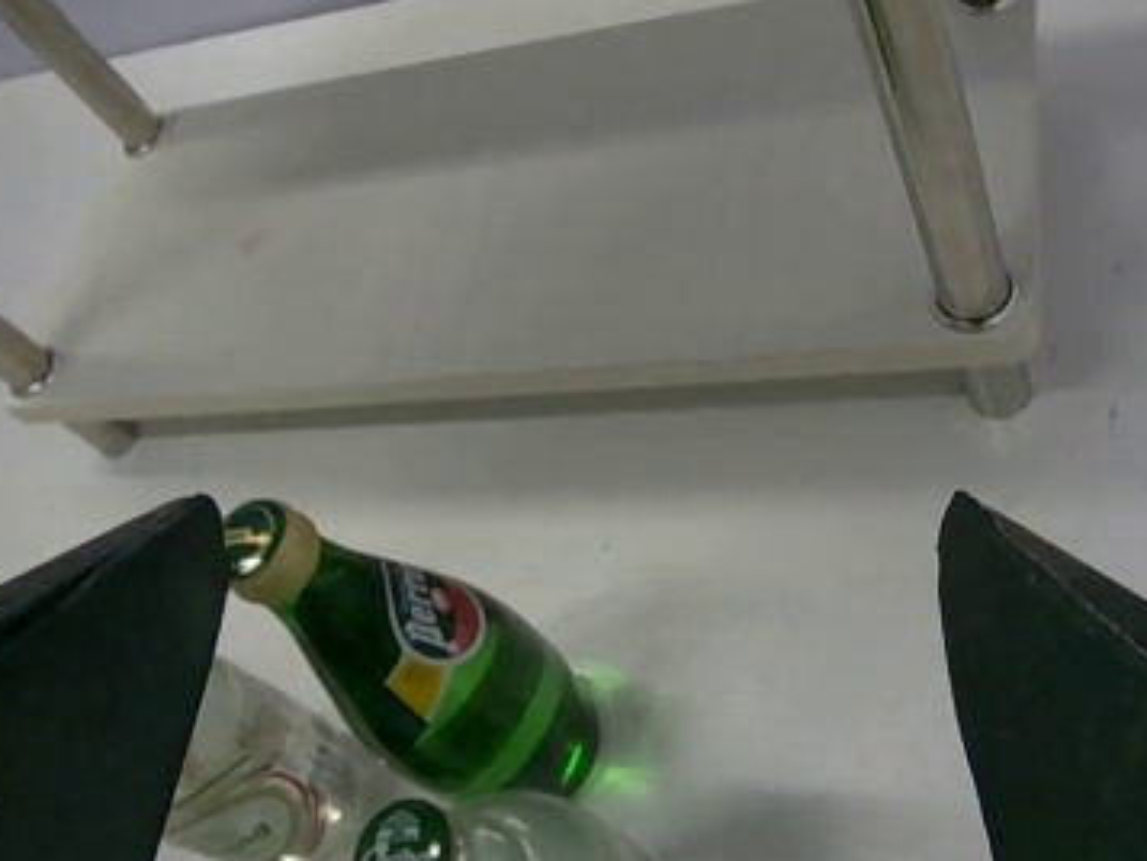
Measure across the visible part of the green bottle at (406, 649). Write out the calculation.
Real span ≈ 5.3 cm
Endpoints: (350, 720), (458, 585)
Apparent span = sqrt((458 - 350)^2 + (720 - 585)^2) = 173 px
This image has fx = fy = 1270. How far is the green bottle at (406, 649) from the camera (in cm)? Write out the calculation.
Distance = focal length * real span / apparent span = 1270 * 5.3 / 173 = 38.9 cm
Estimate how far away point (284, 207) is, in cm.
62.5
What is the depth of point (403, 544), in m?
0.568
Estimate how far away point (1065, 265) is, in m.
0.516
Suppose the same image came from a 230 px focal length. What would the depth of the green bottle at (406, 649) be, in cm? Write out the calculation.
Distance = focal length * real span / apparent span = 230 * 5.3 / 173 = 7.0 cm
